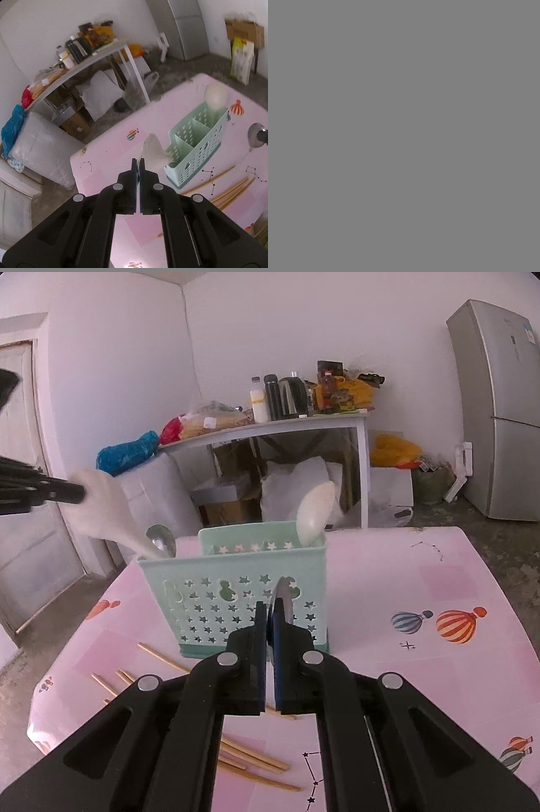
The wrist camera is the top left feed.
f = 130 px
Which sits further from the lens, pixel <95, 119> or the white spoon @ <154, 152>?
pixel <95, 119>
Compute the depth of pixel <149, 82> in camera coordinates. No need to be exact. Write numbers in words.
one hundred seventeen centimetres
which is deeper pixel <239, 70> or pixel <233, 141>
pixel <239, 70>
I'd like the distance from the camera to pixel <37, 142>. No need to be exact. Write numbers in words.
seventy-two centimetres
